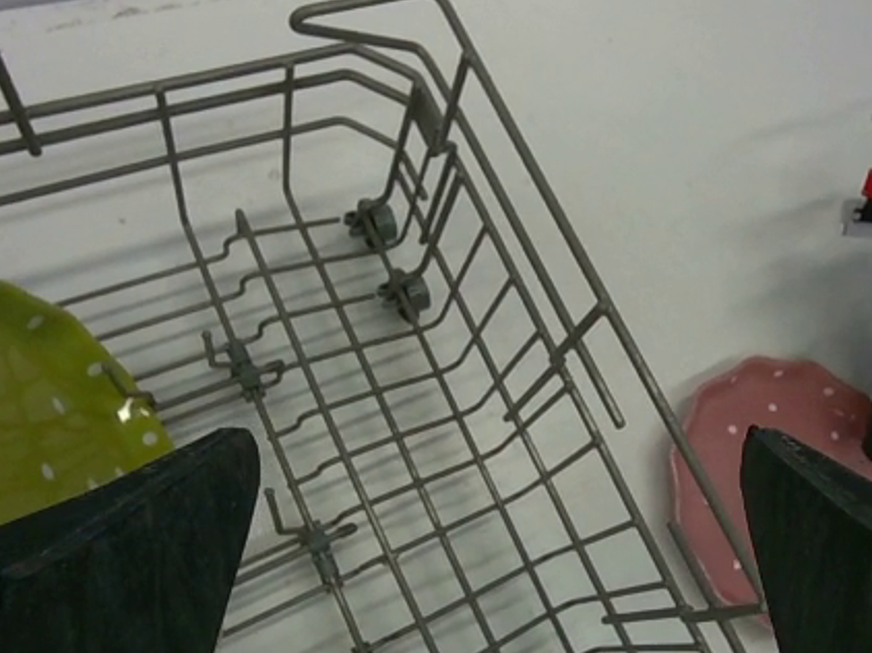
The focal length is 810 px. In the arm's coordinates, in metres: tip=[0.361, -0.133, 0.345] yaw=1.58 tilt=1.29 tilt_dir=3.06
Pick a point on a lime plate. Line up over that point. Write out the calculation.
Lime plate: at (7, 418)
Spot straight below the gripper: (338, 605)
Gap right in the picture ≈ -0.143 m
Gap up in the picture ≈ 0.056 m
Picture right, in the arm's axes = (cos(yaw), sin(yaw)) = (cos(1.58), sin(1.58)) = (-0.009, 1.000)
Picture up, in the arm's axes = (-sin(yaw), cos(yaw)) = (-1.000, -0.009)
Move = gap right × picture right + gap up × picture up = -0.143 × (-0.009, 1.000) + 0.056 × (-1.000, -0.009) = (-0.055, -0.144) m
Goal = tip + move = (0.361, -0.133) + (-0.055, -0.144) = (0.306, -0.277) m
Length of the move = √((-0.055)² + (-0.144)²) = 0.154 m
Lined up to begin with (within 0.02 m)? 0.154 ≥ 0.02, so no
